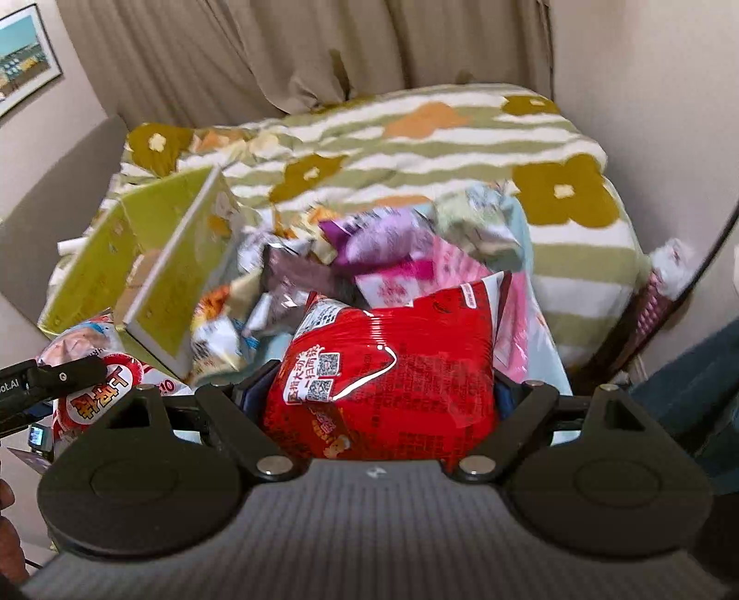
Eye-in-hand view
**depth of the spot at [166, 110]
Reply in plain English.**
About 135.3 centimeters from the camera.

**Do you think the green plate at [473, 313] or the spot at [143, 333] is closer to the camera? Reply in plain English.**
I don't see any green plate in this image.

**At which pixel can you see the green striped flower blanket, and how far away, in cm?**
[416, 139], 94.6 centimeters

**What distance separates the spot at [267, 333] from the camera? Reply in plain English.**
The depth is 30.7 centimeters.

